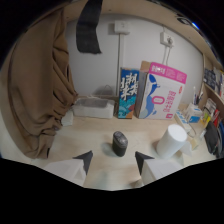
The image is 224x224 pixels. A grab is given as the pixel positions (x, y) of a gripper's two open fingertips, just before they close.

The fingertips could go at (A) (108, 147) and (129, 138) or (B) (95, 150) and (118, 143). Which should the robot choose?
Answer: A

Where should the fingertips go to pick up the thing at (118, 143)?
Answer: [[106, 141], [132, 144]]

